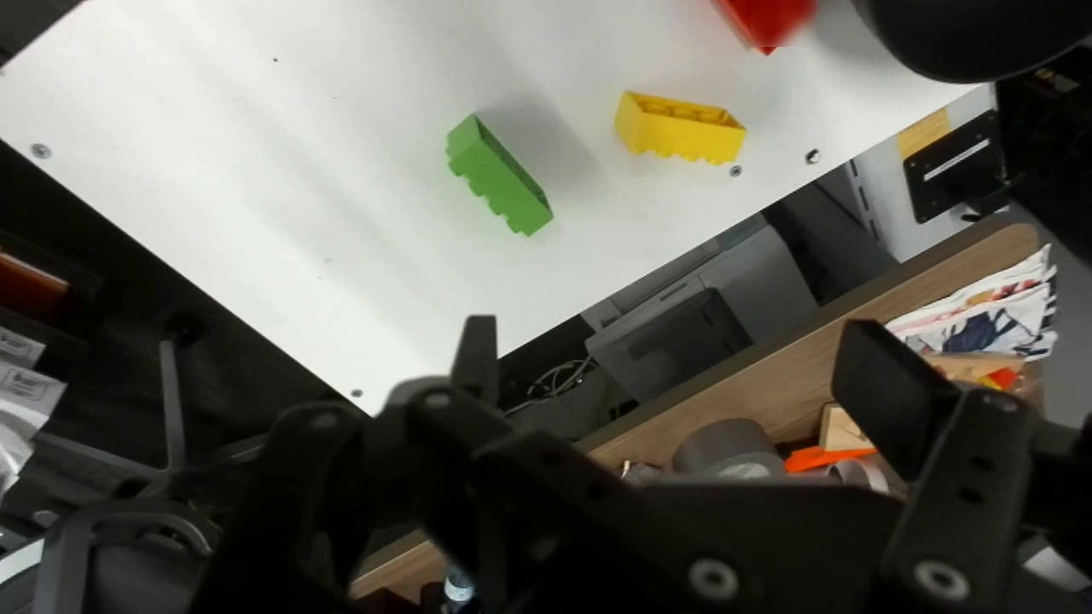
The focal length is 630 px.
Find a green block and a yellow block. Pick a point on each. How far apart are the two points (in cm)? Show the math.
Green block: at (499, 180), depth ~ 32.4 cm
Yellow block: at (679, 130), depth ~ 32.7 cm
Difference in the image plane ~ 9.7 cm
Depth difference = 32.7 - 32.4 = 0.3 cm
Straight-line distance = sqrt(difference in the image plane**2 + depth difference**2) = sqrt(9.7**2 + 0.3**2) = 9.7 cm
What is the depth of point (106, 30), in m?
0.28
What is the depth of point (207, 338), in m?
1.28
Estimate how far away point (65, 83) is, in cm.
28.6
